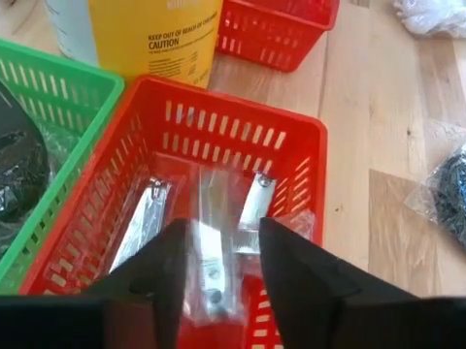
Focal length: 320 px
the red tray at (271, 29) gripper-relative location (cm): right by 4.6, up by 8.1, forward by 17.6
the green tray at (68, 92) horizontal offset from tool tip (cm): left by 9.4
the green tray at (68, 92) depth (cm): 19.9
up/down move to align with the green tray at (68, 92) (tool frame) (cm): up by 3.8
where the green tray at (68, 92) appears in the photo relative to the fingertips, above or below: above
